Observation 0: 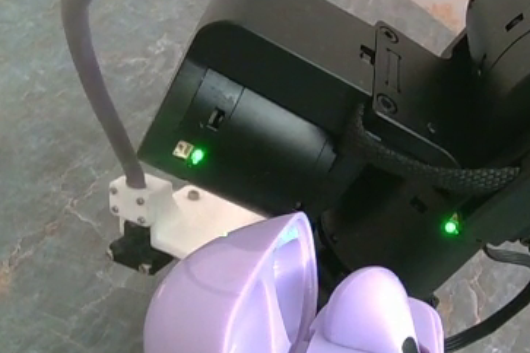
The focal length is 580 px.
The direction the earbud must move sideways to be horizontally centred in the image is left.
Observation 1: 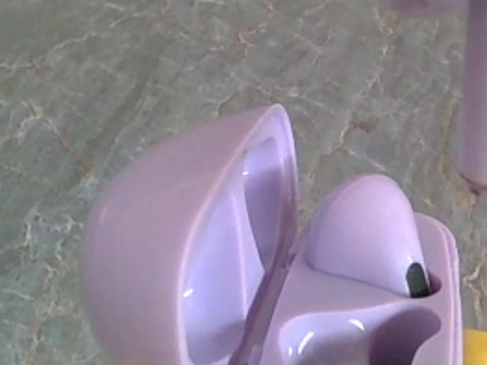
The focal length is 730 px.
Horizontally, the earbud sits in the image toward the right.
